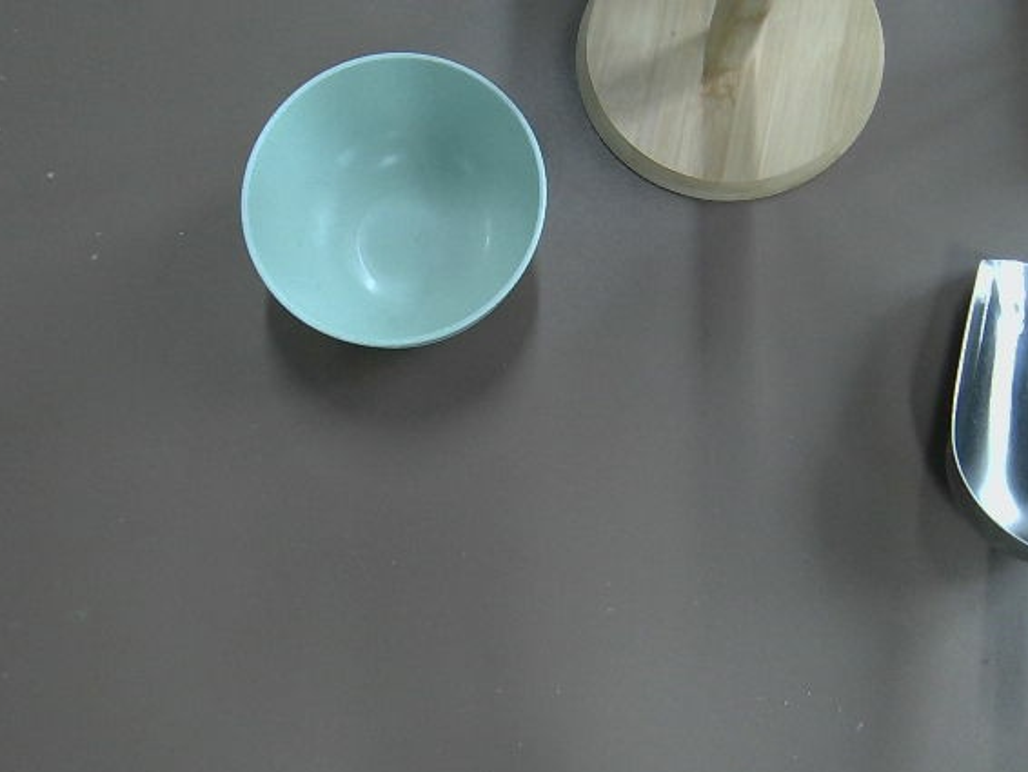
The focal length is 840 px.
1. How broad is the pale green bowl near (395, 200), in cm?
13.3 cm
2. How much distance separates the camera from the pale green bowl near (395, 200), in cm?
41.5 cm
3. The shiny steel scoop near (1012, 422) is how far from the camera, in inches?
14.4 in
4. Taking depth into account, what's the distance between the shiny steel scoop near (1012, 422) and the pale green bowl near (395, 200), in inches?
11.8 in
